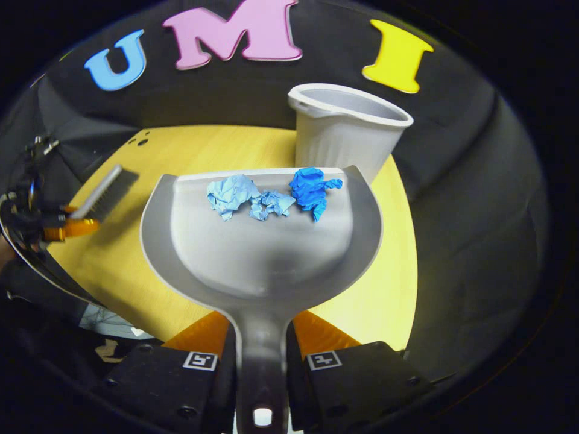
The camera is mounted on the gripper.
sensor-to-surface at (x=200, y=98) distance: 31.7cm.
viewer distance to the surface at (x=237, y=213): 18.1cm.
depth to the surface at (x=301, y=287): 15.2cm.
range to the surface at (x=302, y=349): 8.0cm.
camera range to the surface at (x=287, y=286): 15.2cm.
